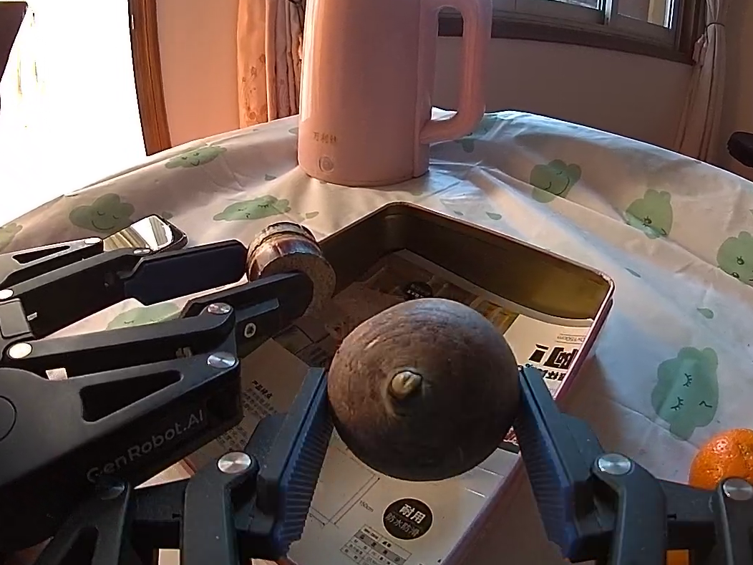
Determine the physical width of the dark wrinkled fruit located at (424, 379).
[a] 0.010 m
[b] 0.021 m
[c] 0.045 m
c
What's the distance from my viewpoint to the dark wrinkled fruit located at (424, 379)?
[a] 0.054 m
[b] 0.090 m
b
